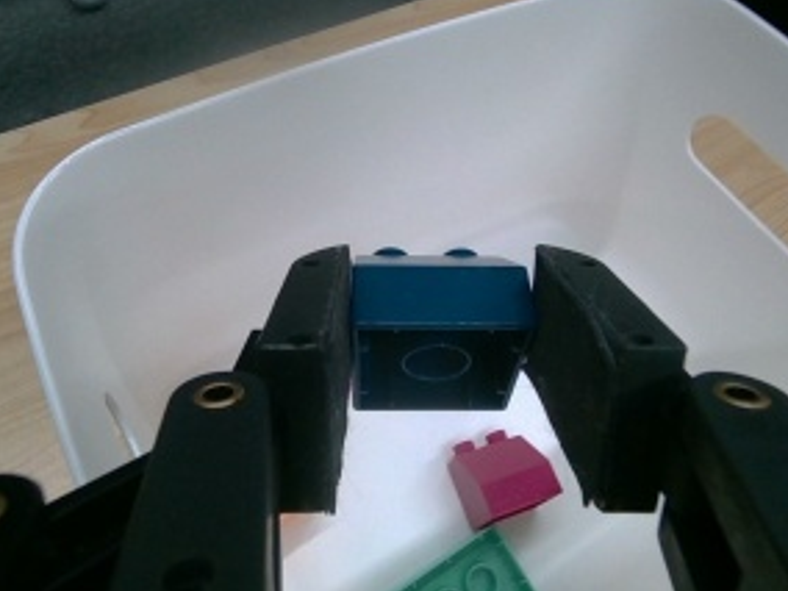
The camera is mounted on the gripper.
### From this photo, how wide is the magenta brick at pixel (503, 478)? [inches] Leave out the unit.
1.5

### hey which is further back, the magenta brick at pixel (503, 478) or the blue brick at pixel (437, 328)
magenta brick

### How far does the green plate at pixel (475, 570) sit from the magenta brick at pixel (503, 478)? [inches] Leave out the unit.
1.5

